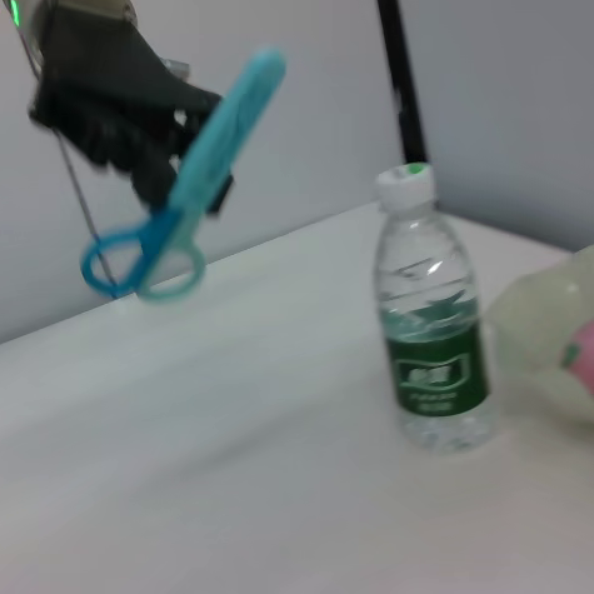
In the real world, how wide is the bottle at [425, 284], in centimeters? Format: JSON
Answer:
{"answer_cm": 5.6}
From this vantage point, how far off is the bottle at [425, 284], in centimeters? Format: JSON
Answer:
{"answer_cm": 44.1}
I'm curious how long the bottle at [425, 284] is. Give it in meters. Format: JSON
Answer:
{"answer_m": 0.180}
